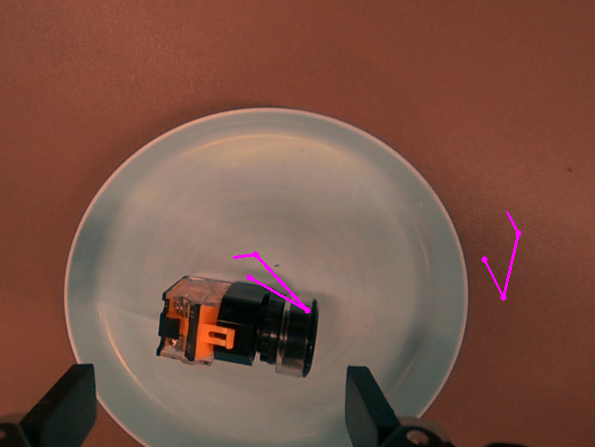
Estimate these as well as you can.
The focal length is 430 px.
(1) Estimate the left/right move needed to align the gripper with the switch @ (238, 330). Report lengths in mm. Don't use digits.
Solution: seven millimetres right
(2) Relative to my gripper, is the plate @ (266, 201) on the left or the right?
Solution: right
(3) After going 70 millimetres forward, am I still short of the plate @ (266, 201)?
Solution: no
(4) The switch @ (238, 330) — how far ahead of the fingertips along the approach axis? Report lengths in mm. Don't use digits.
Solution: seventeen millimetres
